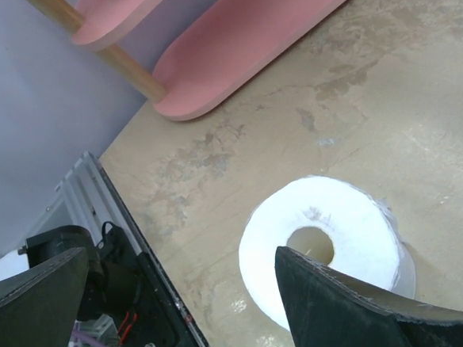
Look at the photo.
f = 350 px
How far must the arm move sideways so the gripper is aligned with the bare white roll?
right by 10.3 cm
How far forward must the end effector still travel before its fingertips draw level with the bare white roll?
7.9 cm
